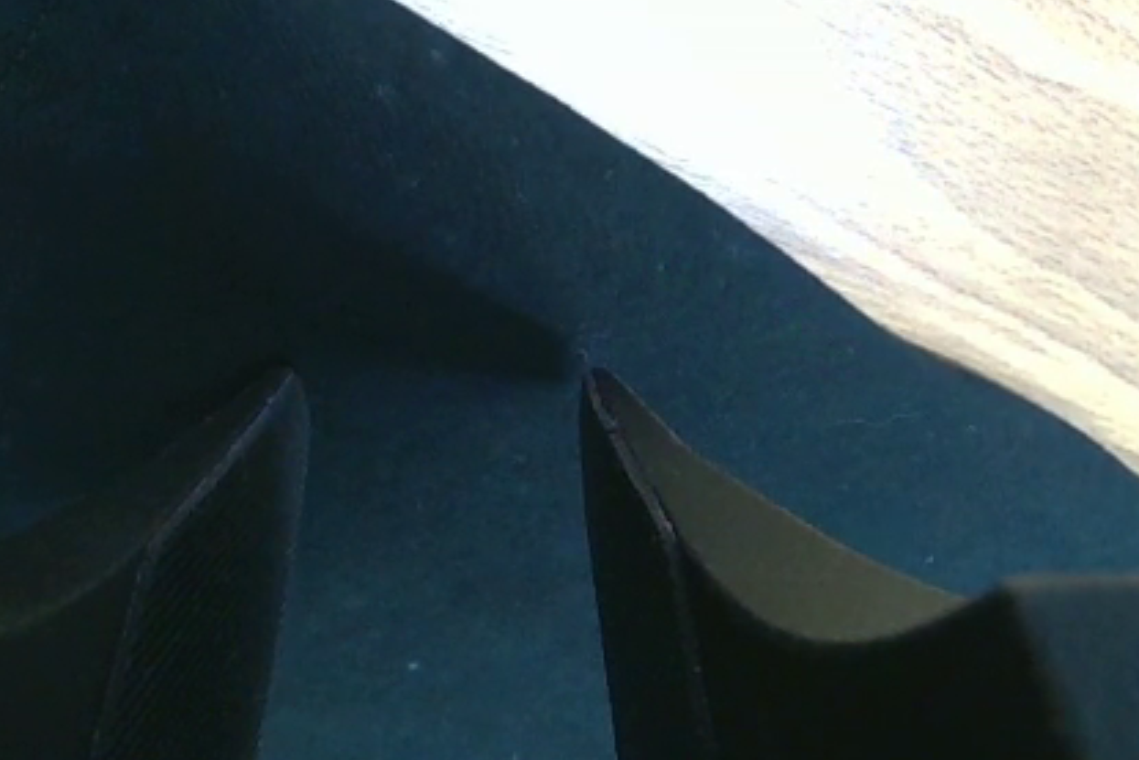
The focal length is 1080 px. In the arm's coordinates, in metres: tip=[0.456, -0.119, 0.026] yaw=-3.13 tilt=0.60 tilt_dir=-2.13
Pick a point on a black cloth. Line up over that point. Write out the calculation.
Black cloth: pixel (61, 149)
Spot straight below the gripper: (417, 371)
Offset right in the picture ≈ -0.044 m
Offset up in the picture ≈ 0.039 m
Picture right, in the arm's axes = (cos(yaw), sin(yaw)) = (cos(-3.13), sin(-3.13)) = (-1.000, -0.012)
Picture up, in the arm's axes = (-sin(yaw), cos(yaw)) = (0.012, -1.000)
Move = offset right · picture right + offset up · picture up = -0.044 · (-1.000, -0.012) + 0.039 · (0.012, -1.000) = (0.044, -0.038) m
Goal = tip + move = (0.456, -0.119) + (0.044, -0.038) = (0.500, -0.157) m
Length of the move = √(0.044² + (-0.038)²) = 0.058 m
Already lined up (within 0.02 m)? 0.058 ≥ 0.02, so no
